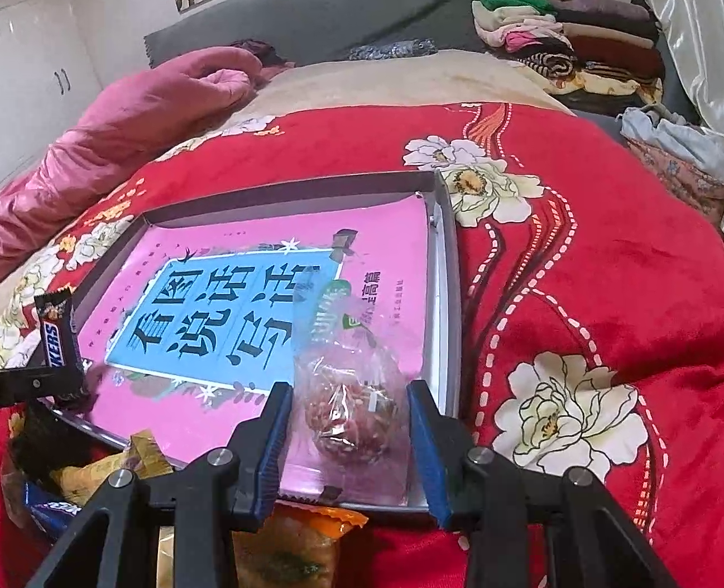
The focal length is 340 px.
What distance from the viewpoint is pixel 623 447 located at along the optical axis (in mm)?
104

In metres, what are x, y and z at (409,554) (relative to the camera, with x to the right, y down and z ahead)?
(0.017, 0.090, 0.093)

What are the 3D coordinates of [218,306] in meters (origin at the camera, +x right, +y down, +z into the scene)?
(-0.097, 0.008, 0.218)

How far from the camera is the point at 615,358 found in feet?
0.450

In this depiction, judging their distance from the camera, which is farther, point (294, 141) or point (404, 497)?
point (294, 141)

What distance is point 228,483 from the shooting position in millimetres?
65

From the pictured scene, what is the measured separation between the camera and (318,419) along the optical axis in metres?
0.101

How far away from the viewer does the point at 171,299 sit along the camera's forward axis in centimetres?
23.5

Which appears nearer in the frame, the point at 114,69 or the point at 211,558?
the point at 211,558

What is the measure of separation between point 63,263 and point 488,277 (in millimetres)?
474

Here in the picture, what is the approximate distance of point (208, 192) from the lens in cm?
37.4

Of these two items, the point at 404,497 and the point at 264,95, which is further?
the point at 264,95

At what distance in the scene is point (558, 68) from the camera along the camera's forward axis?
100.1cm

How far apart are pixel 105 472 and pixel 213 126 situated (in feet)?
2.999

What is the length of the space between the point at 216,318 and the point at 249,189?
0.131 meters

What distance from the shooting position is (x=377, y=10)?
138.7 cm

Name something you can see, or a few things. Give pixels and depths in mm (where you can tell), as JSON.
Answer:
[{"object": "box", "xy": [447, 303]}, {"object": "clear packet", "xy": [349, 398]}, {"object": "pink book", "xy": [388, 247], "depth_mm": 227}, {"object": "pink quilt", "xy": [132, 119], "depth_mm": 566}]

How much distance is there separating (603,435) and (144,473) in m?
0.194
